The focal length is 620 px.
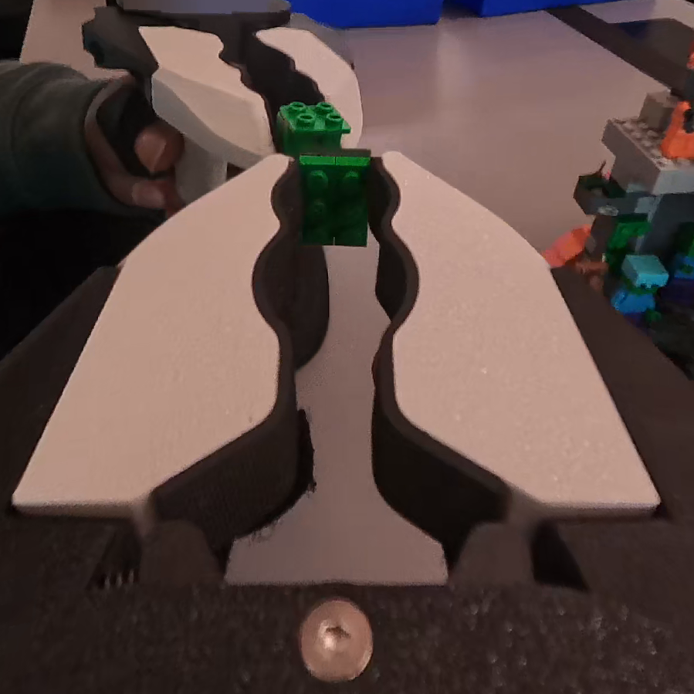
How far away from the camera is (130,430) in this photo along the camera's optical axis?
74 millimetres

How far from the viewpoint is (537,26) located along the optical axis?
0.617 m

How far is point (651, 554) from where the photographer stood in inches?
2.59

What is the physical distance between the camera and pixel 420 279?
9.2cm

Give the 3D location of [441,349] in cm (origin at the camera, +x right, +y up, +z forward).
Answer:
(1.2, 0.1, 8.3)

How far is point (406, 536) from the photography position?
255mm

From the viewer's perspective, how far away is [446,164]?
42.7 centimetres

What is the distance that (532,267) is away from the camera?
95mm

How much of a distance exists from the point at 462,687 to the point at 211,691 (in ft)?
0.062

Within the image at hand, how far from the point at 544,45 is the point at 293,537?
540mm

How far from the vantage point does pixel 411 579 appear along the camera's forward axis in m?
0.246

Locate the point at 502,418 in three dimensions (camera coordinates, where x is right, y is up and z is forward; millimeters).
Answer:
(18, -7, 76)

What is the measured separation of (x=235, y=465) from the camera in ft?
0.237

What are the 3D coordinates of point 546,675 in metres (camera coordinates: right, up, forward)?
(0.015, -0.024, 0.055)
